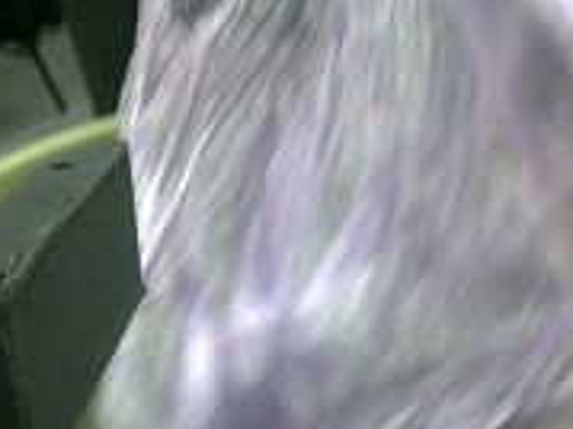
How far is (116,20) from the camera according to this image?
1507 millimetres

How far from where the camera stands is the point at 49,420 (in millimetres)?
74

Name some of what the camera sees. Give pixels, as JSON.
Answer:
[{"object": "bag", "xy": [404, 113]}]

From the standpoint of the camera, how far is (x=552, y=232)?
146mm

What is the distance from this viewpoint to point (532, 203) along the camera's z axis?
14.5 cm
